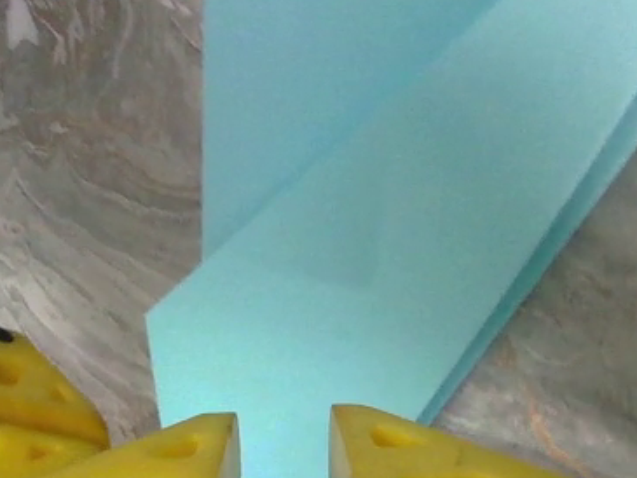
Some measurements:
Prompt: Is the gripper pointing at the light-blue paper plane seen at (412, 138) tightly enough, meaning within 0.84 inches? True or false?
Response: False.

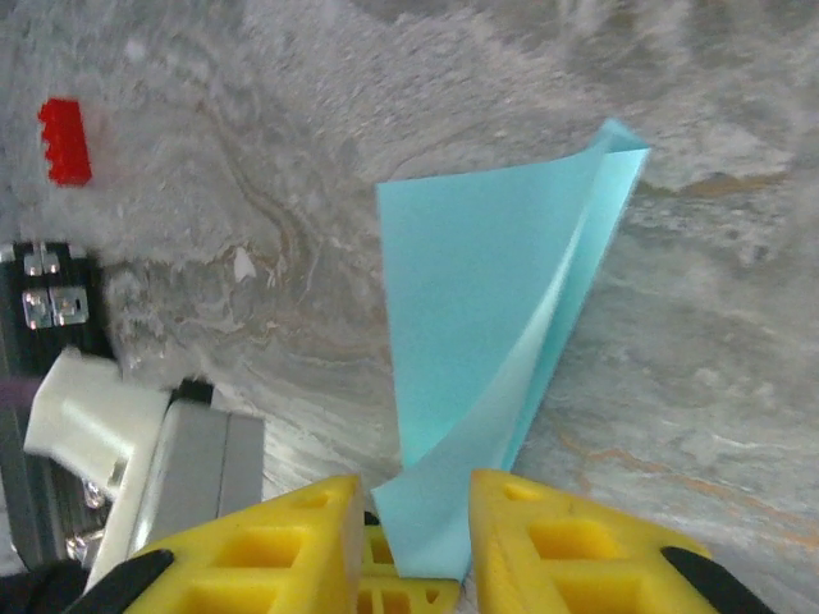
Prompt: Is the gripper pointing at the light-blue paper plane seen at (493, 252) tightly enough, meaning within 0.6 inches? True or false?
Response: False.

